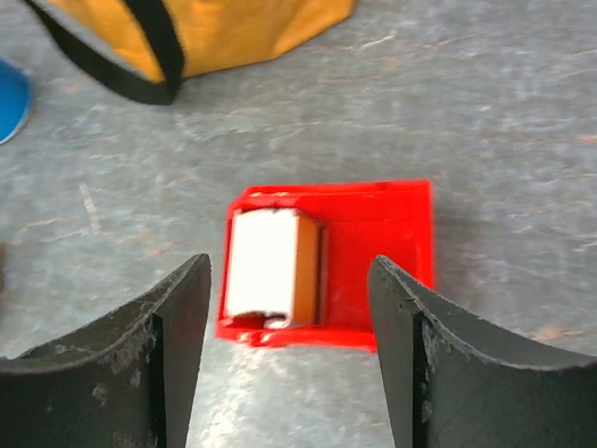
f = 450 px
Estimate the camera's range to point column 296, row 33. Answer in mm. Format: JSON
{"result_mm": 455}

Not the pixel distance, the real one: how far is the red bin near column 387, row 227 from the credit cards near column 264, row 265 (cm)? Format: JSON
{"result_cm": 11.4}

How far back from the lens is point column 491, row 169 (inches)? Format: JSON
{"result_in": 15.4}

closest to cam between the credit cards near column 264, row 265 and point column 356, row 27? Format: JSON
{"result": "credit cards near column 264, row 265"}

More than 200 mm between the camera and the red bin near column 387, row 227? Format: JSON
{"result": true}

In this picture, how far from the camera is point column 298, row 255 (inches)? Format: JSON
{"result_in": 14.3}

